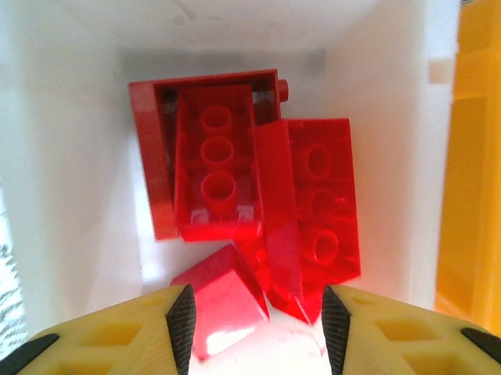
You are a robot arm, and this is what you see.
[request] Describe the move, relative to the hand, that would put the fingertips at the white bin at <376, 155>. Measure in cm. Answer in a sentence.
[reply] From the current fingertip position, the white bin at <376, 155> is reached by moving 3.9 cm right, 3.7 cm up and 2.6 cm forward.
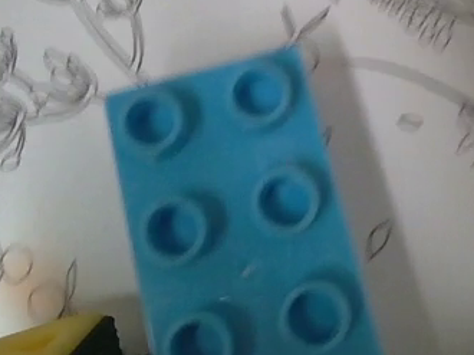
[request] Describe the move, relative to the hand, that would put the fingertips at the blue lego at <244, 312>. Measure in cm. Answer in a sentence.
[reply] From the current fingertip position, the blue lego at <244, 312> is reached by moving 1.1 cm left, 1.5 cm up and 0.9 cm back.
